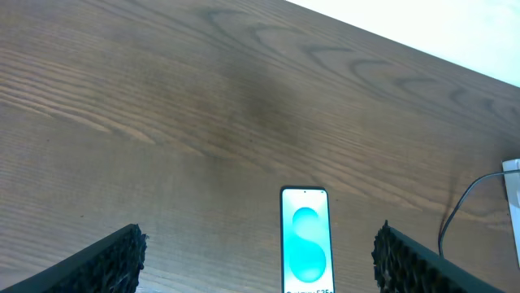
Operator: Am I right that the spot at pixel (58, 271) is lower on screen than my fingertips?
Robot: Yes.
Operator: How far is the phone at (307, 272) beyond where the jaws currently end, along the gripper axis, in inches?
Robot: Around 7.2 in to go.
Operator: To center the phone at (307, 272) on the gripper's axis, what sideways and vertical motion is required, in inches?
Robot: Move 2.5 in right and 9.7 in down.
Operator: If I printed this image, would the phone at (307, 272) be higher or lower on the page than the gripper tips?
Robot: In the image, the phone at (307, 272) appears lower than the gripper tips.
